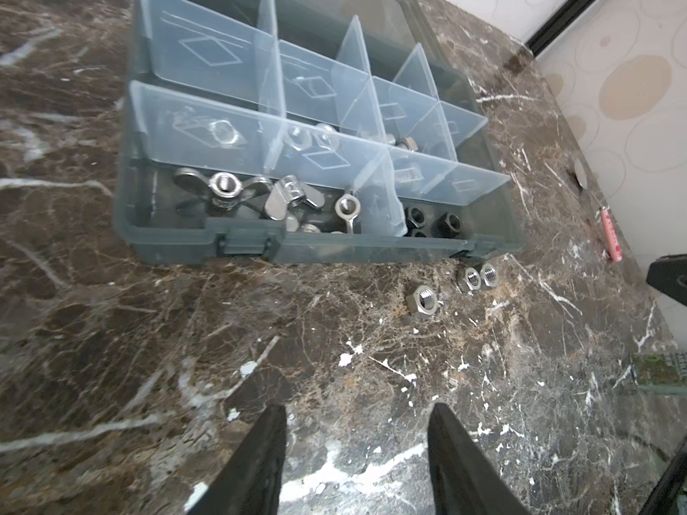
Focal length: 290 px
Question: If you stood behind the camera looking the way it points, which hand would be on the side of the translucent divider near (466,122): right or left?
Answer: Right.

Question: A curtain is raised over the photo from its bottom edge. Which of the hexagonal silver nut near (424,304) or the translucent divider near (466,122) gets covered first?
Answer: The hexagonal silver nut.

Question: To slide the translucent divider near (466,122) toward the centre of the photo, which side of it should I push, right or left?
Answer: Right.

